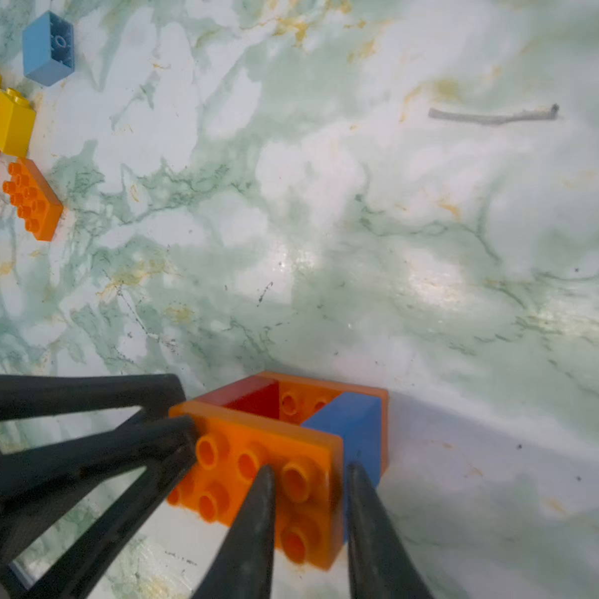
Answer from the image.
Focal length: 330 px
For the fingertips to be even with the blue plastic brick seen at (47, 36), the arm must advance 21.1 centimeters.
Horizontally, the blue plastic brick seen at (47, 36) is offset from the gripper to the left.
